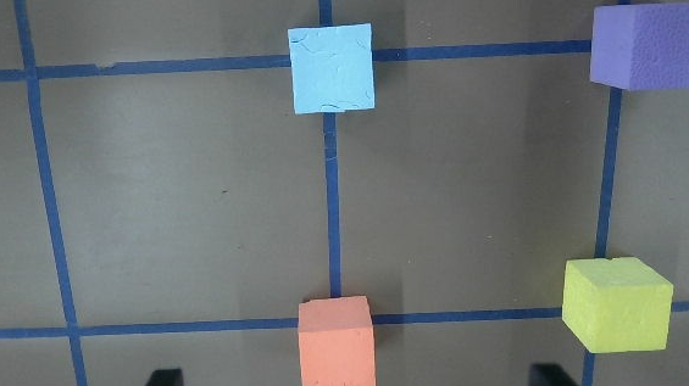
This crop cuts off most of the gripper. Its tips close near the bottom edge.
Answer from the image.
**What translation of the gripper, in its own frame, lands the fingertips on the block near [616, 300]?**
Right 22.9 cm; down 7.3 cm; forward 28.2 cm

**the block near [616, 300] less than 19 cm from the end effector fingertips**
No

